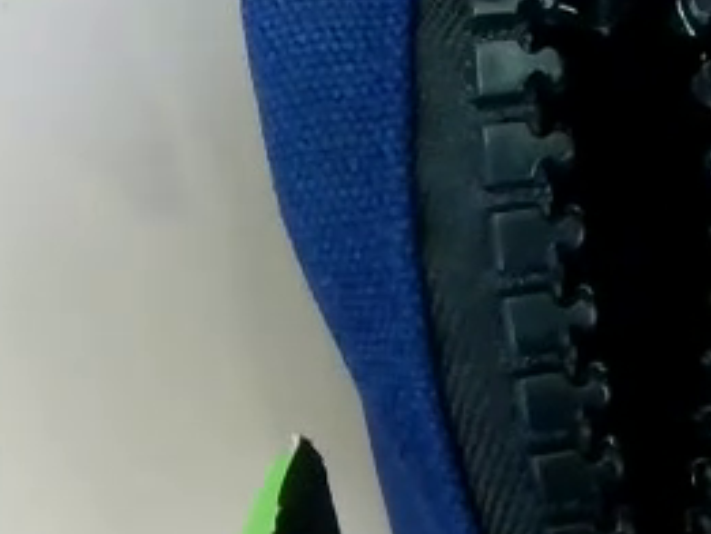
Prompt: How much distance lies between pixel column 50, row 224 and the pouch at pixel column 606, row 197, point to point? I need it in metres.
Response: The distance is about 0.140 m.

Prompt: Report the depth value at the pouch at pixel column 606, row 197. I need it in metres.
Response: Approximately 0.103 m.

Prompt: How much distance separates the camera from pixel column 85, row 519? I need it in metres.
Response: Roughly 0.239 m from the viewpoint.

